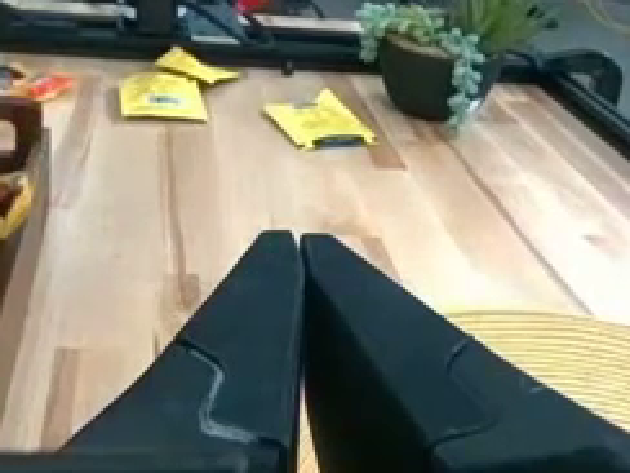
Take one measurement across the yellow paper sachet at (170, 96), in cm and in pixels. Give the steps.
Real span ≈ 6.2 cm
Opposite edges: (120, 96), (200, 96)
Span in the image = 200 - 120 = 80 px
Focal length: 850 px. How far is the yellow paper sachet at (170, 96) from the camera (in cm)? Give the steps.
Distance = focal length * real span / span in the image = 850 * 6.2 / 80 = 65.9 cm
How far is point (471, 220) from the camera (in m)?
0.53
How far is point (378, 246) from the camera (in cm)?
48.6
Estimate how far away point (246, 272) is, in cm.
9.2
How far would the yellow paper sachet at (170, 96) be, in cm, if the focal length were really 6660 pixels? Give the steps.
Distance = focal length * real span / span in the image = 6660 * 6.2 / 80 = 516.1 cm
